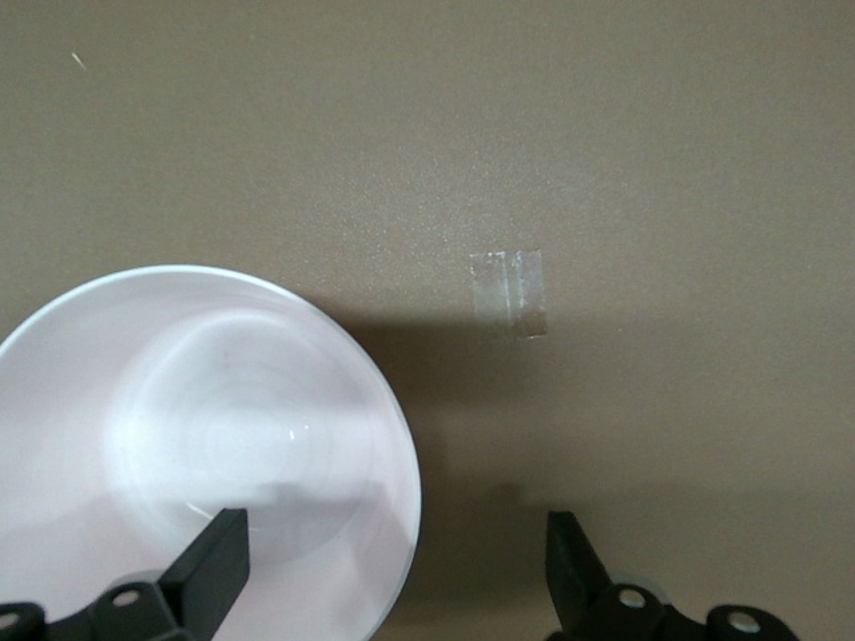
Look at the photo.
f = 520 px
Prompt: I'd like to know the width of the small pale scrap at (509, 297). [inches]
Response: 0.9 in.

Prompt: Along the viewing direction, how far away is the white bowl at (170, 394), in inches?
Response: 6.7 in.

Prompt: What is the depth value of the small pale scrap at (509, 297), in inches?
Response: 6.7 in.

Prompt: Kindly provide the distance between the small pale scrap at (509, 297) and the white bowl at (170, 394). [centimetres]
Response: 11.6 cm.

